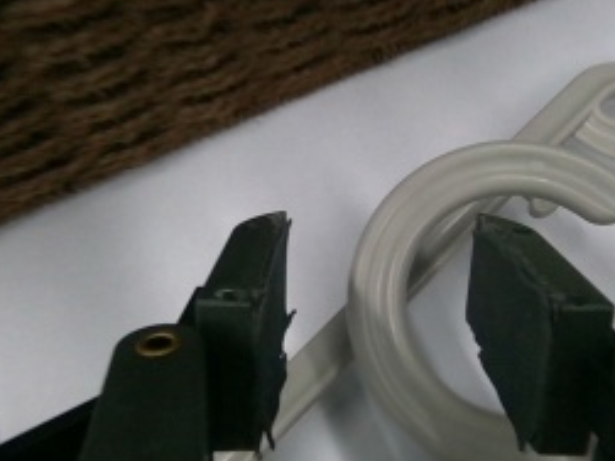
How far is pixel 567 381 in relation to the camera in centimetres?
6.8

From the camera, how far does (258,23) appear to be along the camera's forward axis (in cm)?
13.9

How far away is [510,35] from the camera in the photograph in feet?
0.570

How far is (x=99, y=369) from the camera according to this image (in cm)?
14.4

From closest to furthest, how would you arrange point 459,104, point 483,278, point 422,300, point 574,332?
point 574,332 → point 483,278 → point 422,300 → point 459,104

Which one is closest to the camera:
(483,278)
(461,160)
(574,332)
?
(574,332)

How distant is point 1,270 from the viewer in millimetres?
160

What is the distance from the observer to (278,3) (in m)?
0.136

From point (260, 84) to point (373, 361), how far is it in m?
0.090

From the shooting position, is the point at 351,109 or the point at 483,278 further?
the point at 351,109

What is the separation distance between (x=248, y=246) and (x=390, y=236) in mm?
35

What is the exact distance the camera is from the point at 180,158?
0.168 metres

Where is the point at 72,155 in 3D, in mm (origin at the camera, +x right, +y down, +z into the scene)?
(-65, -21, 149)

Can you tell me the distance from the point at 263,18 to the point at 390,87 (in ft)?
0.169

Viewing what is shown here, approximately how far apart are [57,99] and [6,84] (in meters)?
0.012

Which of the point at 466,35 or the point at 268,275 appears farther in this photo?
the point at 466,35

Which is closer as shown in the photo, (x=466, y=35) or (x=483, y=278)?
(x=483, y=278)

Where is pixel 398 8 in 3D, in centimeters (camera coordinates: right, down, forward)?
(2.7, -6.5, 15.2)

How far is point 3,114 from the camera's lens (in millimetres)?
130

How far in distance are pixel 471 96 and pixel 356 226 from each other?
58 millimetres

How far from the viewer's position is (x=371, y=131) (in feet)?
0.543

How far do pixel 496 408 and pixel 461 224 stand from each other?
0.154 ft

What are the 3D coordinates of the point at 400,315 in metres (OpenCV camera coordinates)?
(0.019, 0.017, 0.106)
